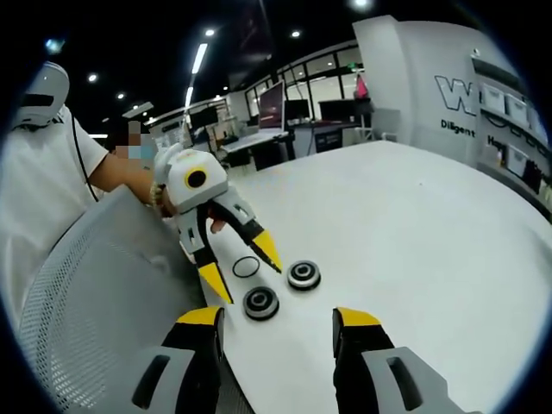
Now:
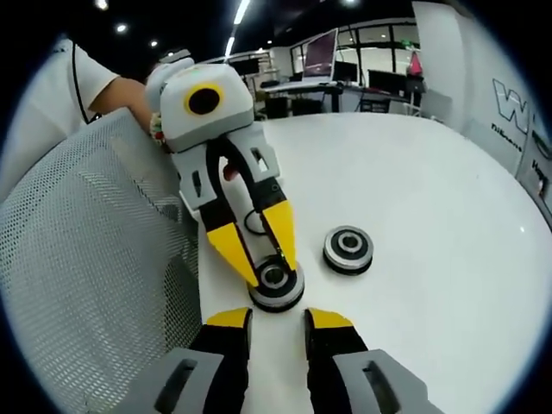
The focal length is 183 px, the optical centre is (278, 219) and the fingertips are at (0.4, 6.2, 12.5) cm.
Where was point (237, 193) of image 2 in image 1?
[219, 244]
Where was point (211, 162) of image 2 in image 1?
[200, 221]
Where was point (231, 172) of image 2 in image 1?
[219, 223]
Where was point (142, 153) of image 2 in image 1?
[141, 220]
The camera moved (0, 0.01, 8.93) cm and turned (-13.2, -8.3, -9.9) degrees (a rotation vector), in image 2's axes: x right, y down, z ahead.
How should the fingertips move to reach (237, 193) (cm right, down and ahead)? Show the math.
In image 1: (219, 244)
Lens distortion: too large to triangulate
Depth by eye ≈ 23.8 cm
Right of the camera = (x − centre x) × depth ÷ focal length = (237 − 278) × 23.8 ÷ 183 = -5.3 cm
Down from the camera = (y − centre y) × depth ÷ focal length = (193 − 219) × 23.8 ÷ 183 = -3.4 cm
From the fingertips = (right, down, depth) − fingertips = (-5.3, -3.4, 23.8) − (0.4, 6.2, 12.5) = (-5.7, -9.6, 11.3) cm
If I closed now, would that point be between the fingertips? no
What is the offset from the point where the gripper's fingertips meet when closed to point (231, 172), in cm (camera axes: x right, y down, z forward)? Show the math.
In image 1: (219, 223)
Lens distortion: too large to triangulate
Depth by eye ≈ 19.5 cm
Right of the camera ≈ -5.2 cm
Down from the camera ≈ -5.4 cm
From the fingertips = (right, down, depth) − fingertips = (-5.2, -5.4, 19.5) − (0.4, 6.2, 12.5) = (-5.6, -11.6, 7.0) cm
If I closed now, would that point be between the fingertips? no
